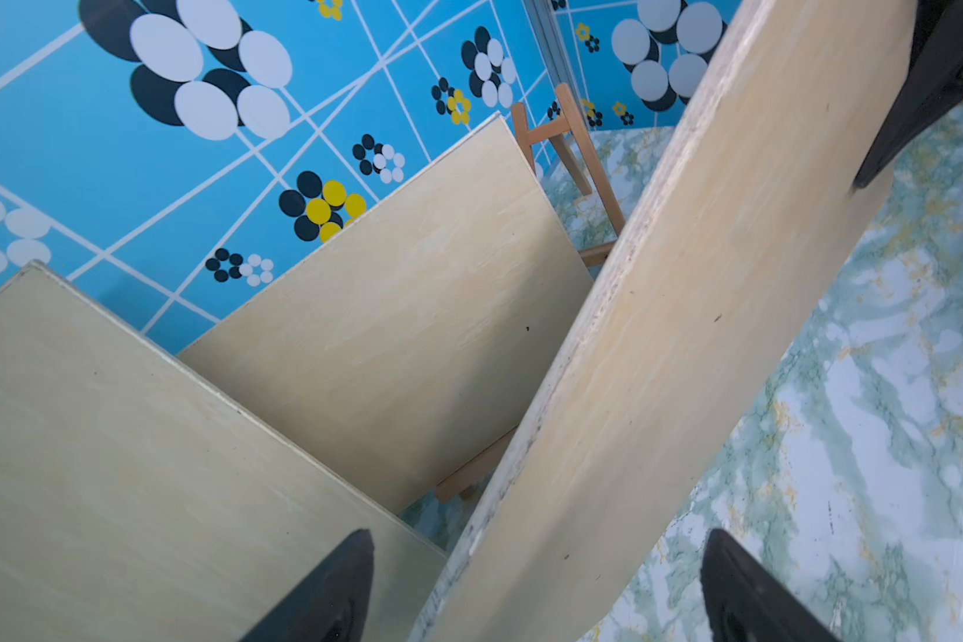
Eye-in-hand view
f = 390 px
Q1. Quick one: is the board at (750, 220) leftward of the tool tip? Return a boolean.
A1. False

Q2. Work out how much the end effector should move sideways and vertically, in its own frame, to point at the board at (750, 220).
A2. Right 9.1 centimeters / up 5.2 centimeters

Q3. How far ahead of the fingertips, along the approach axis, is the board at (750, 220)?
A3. 10.0 centimeters

